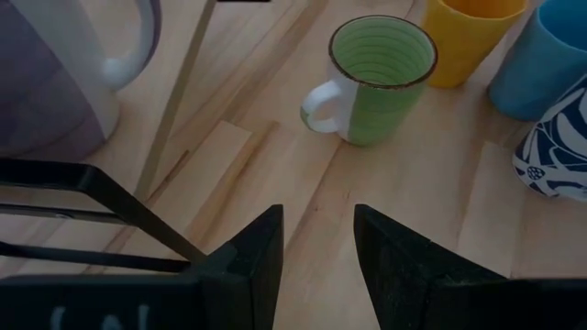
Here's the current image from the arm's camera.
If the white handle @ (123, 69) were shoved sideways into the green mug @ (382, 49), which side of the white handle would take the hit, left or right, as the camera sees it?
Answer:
right
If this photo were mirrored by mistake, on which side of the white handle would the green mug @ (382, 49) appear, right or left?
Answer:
left
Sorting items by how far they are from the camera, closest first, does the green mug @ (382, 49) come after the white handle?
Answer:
yes
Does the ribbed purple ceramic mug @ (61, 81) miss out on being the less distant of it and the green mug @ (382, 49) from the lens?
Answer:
no
